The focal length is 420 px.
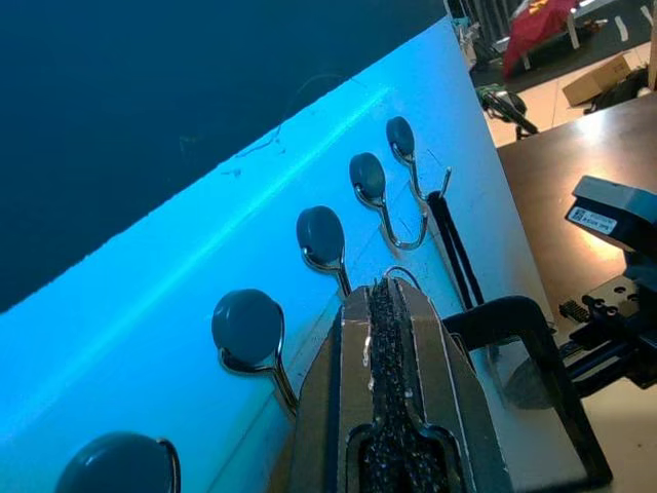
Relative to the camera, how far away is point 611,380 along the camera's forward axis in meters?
0.26

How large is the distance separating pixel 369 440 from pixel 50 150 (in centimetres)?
8.0

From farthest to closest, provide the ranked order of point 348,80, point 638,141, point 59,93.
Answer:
1. point 638,141
2. point 348,80
3. point 59,93

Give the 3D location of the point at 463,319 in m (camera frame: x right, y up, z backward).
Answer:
(0.053, -0.030, -0.172)

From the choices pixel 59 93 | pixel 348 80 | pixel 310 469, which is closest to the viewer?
pixel 310 469

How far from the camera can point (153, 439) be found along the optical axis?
7.8 cm

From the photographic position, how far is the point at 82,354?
0.239 feet

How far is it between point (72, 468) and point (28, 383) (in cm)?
1.6

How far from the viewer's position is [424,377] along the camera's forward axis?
0.242 feet

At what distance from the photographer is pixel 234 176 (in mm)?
110

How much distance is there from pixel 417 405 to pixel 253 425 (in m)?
0.04

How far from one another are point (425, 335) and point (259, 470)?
5.2 cm

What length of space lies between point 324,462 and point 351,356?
0.02 metres

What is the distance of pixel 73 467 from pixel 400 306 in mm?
68

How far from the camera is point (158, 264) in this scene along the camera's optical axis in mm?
87

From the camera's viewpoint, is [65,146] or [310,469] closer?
[310,469]

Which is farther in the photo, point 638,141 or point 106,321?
point 638,141

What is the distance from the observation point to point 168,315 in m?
0.09

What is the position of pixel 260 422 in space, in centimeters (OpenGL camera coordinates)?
(-1.7, -4.1, -9.7)

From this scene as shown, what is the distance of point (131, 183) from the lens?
0.09m

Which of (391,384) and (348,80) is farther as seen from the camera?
(348,80)

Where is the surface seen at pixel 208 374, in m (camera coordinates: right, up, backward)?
(-0.027, -0.028, -0.089)

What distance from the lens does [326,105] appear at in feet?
0.50
